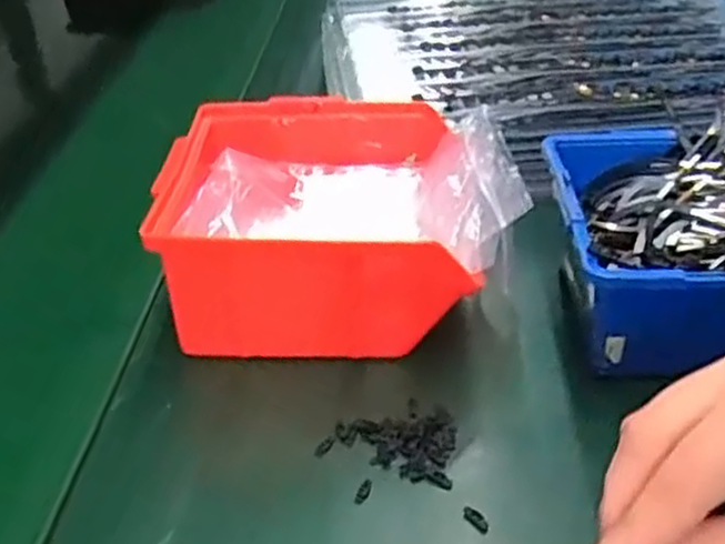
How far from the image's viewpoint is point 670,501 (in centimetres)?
22.6

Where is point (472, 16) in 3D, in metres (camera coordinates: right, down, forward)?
(0.076, -0.177, 0.554)

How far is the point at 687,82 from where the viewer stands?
443 millimetres

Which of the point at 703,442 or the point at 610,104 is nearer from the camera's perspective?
the point at 703,442

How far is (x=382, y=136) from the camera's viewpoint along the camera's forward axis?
404 millimetres

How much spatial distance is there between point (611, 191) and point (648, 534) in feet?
0.570

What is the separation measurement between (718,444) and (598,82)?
0.281 metres

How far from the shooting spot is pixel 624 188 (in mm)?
356

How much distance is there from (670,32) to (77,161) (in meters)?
0.639

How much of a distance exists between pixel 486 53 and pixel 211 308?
26.8 centimetres

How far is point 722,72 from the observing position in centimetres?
44.7

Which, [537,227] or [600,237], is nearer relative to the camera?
[600,237]

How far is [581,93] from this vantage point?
44.0 cm

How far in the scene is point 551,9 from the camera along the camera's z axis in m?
0.548

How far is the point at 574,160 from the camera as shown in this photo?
0.372 m

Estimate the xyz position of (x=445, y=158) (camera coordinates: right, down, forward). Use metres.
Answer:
(0.043, -0.058, 0.409)

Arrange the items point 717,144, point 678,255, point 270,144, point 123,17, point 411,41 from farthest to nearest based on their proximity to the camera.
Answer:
1. point 123,17
2. point 411,41
3. point 270,144
4. point 717,144
5. point 678,255

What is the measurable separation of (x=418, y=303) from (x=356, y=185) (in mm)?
98

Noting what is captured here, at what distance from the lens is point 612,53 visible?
48.3 centimetres

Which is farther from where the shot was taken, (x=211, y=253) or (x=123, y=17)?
(x=123, y=17)

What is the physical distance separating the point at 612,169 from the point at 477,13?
9.30 inches

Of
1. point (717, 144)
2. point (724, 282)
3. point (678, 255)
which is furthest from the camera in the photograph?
point (717, 144)

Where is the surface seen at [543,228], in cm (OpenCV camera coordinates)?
(9.3, -2.2, 40.9)
